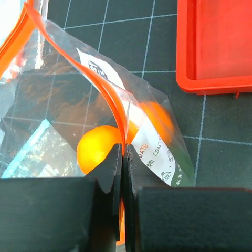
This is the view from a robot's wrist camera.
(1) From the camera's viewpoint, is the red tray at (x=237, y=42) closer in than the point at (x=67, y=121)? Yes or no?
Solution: Yes
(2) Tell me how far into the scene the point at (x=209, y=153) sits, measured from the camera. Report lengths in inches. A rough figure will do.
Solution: 12
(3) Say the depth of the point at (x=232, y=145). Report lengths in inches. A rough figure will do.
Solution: 11
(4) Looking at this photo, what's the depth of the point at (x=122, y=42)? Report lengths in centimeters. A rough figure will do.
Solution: 39
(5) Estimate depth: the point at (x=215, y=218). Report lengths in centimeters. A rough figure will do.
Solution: 3
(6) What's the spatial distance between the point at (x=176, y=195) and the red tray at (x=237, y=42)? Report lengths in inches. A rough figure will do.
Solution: 14
